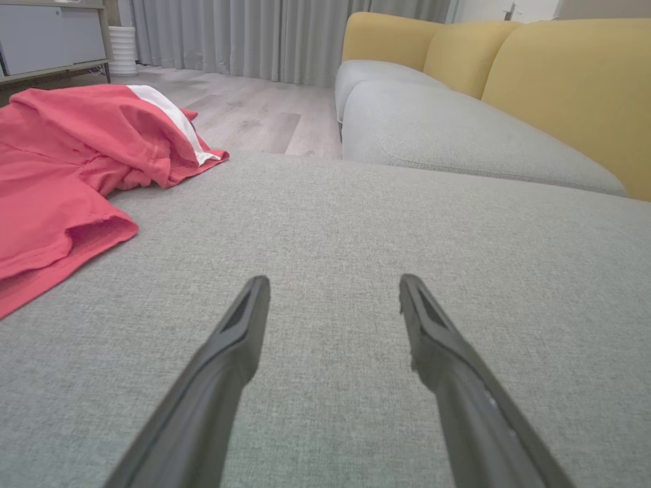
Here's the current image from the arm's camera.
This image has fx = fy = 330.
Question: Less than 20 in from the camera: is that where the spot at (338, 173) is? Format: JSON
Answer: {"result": true}

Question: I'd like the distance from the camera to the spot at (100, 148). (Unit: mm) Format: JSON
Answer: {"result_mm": 286}

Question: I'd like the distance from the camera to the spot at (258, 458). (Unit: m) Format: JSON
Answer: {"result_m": 0.14}

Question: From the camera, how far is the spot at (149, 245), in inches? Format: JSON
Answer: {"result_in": 9}

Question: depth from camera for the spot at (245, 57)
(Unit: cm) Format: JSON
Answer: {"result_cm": 339}

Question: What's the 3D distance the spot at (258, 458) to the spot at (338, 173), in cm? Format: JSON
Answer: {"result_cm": 31}

